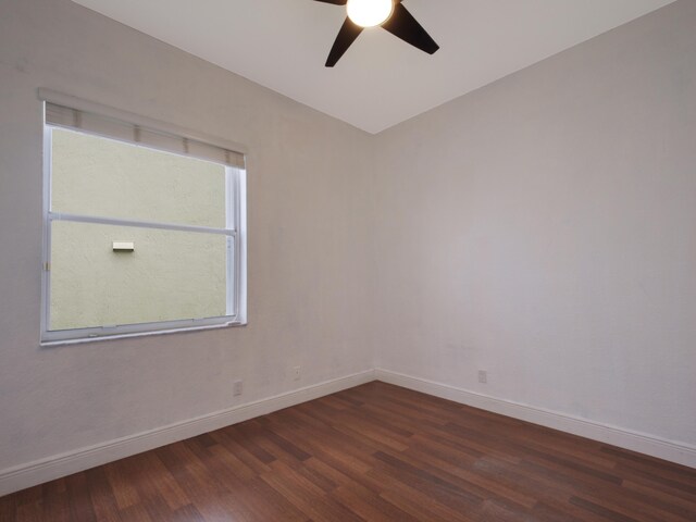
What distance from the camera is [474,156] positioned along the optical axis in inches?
126

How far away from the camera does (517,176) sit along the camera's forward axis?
115 inches

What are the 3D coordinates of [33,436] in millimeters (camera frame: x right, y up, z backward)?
(-1810, -1010, -1938)

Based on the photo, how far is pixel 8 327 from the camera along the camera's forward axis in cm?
190

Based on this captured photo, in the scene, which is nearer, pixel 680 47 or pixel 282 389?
pixel 680 47

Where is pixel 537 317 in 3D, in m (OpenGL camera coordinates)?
(1.56, -0.46, -2.77)

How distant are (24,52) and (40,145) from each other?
1.76ft

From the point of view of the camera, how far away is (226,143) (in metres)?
2.82

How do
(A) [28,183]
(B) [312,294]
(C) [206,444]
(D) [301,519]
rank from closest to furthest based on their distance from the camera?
1. (D) [301,519]
2. (A) [28,183]
3. (C) [206,444]
4. (B) [312,294]

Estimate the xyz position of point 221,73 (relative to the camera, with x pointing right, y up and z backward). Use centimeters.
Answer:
(-106, 157, -282)

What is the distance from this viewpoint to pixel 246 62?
9.08ft

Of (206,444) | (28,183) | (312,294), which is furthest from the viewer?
(312,294)

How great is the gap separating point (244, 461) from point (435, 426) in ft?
4.85

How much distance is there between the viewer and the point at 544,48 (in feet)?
8.67

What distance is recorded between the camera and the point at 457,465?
2.14 metres

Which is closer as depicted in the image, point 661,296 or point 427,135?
point 661,296

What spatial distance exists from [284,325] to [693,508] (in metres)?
2.85

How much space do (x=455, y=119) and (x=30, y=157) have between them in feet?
11.0

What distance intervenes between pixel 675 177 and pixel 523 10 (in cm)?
149

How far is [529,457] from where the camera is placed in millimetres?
2236

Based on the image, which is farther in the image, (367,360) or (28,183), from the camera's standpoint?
(367,360)

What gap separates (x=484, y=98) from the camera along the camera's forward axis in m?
3.15

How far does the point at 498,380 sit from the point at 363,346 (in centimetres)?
149
